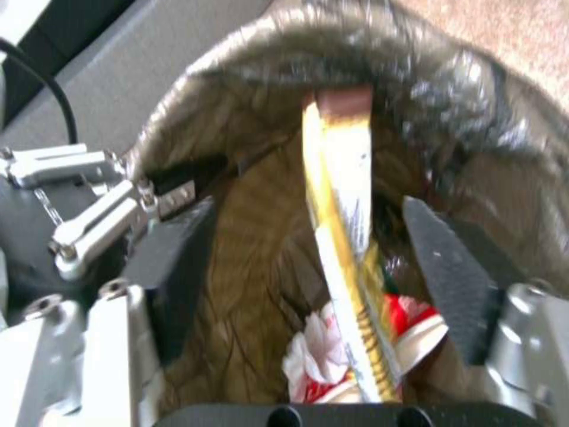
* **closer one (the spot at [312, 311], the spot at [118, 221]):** spot at [118, 221]
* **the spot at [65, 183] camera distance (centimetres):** 21.0
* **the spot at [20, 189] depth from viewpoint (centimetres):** 19.1
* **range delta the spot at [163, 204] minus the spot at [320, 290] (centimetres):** -21.4
